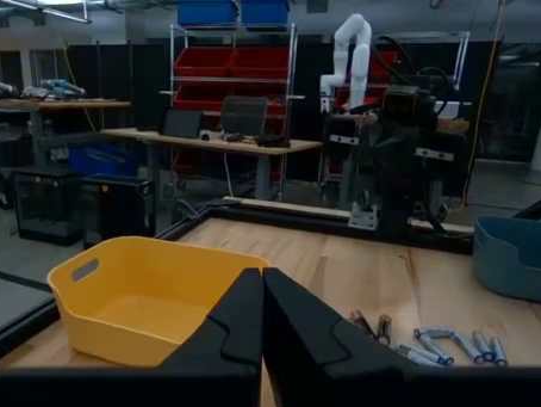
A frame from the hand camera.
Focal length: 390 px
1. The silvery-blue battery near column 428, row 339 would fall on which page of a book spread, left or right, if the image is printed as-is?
right
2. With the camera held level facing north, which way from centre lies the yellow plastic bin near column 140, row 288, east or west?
west
